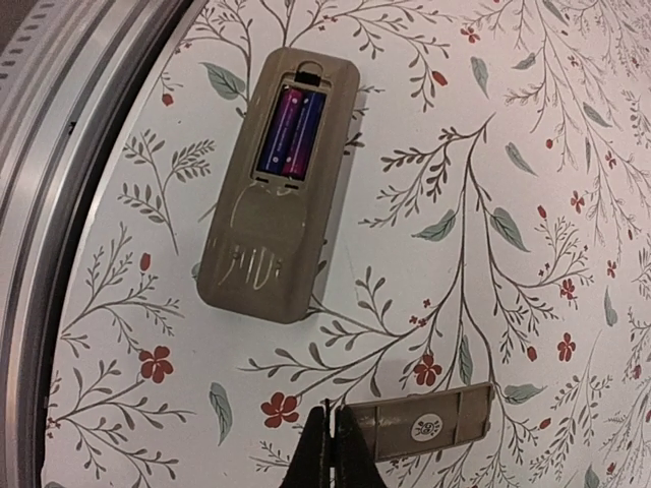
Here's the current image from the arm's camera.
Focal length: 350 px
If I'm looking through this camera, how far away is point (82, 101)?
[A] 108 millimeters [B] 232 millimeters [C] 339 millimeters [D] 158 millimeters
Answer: D
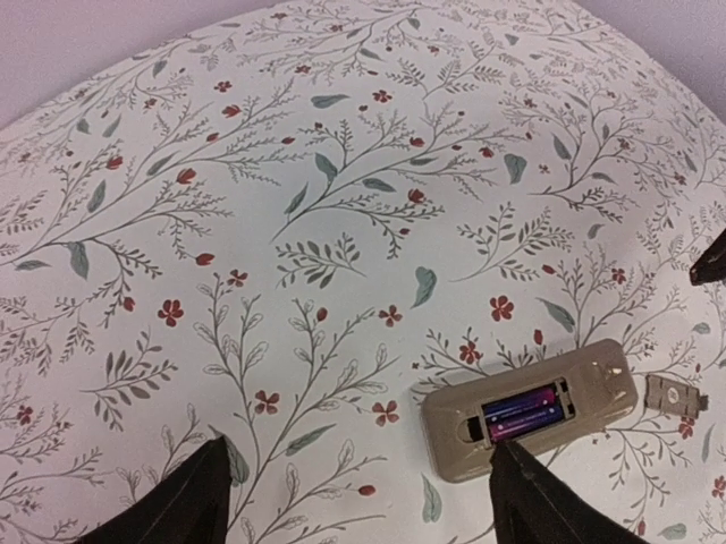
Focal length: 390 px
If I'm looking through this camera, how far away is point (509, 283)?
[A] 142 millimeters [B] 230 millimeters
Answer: B
